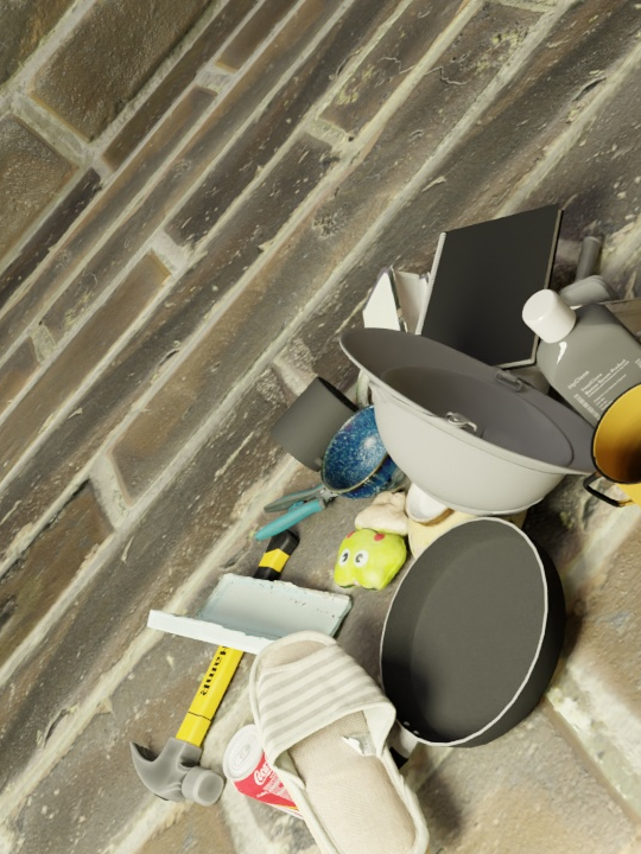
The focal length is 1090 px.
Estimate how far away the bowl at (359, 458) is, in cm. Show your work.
Opposite edges: (352, 415), (383, 491)
Physical span ≈ 9.1 cm
Apparent span = √((383 − 352)² + (491 − 415)²) = 82 px
Distance from the camera = focal length × physical span ÷ apparent span = 1090 × 9.1 ÷ 82 = 121.0 cm
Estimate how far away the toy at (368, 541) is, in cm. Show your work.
Opposite edges: (402, 492), (345, 588)
Physical span ≈ 11.8 cm
Apparent span = √((402 − 345)² + (588 − 492)²) = 112 px
Distance from the camera = focal length × physical span ÷ apparent span = 1090 × 11.8 ÷ 112 = 114.8 cm
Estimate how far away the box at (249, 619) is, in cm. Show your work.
Opposite edges: (147, 625), (351, 605)
Physical span ≈ 21.9 cm
Apparent span = √((351 − 147)² + (625 − 605)²) = 205 px
Distance from the camera = focal length × physical span ÷ apparent span = 1090 × 21.9 ÷ 205 = 116.4 cm
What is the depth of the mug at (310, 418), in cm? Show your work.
Opposite edges: (341, 391), (291, 455)
Physical span ≈ 9.7 cm
Apparent span = √((341 − 291)² + (455 − 391)²) = 81 px
Distance from the camera = focal length × physical span ÷ apparent span = 1090 × 9.7 ÷ 81 = 130.5 cm
